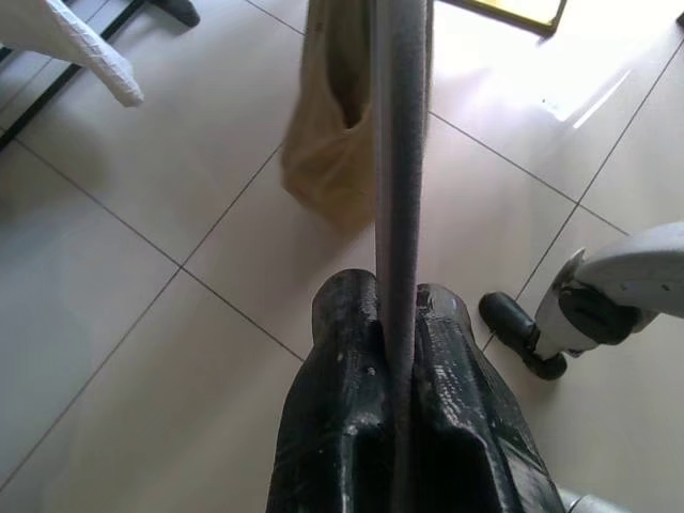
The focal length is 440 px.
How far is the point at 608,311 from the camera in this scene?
17.11 inches

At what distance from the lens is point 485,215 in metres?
0.842

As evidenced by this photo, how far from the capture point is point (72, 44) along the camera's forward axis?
588 millimetres

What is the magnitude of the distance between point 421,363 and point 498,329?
2.433 feet

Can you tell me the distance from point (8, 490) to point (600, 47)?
1.474 meters

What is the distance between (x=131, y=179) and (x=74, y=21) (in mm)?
369

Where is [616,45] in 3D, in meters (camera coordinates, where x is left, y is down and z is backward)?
(-0.580, -0.454, -0.907)

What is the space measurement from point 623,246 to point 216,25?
3.108 ft

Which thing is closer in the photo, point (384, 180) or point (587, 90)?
point (384, 180)

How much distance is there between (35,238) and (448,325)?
3.400 feet

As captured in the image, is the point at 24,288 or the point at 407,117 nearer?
the point at 407,117

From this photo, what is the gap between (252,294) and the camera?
83.8 centimetres

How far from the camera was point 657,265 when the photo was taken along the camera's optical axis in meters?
0.352

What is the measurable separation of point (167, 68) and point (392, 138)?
1050 millimetres

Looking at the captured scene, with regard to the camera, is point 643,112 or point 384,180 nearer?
point 384,180

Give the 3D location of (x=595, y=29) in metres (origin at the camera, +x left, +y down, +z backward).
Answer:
(-0.544, -0.495, -0.920)

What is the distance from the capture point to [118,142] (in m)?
0.911

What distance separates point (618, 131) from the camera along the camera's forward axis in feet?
2.843

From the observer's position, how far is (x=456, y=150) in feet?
2.882

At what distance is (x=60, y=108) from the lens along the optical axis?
3.067 feet

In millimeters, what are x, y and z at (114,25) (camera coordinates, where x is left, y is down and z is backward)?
(523, -529, -965)
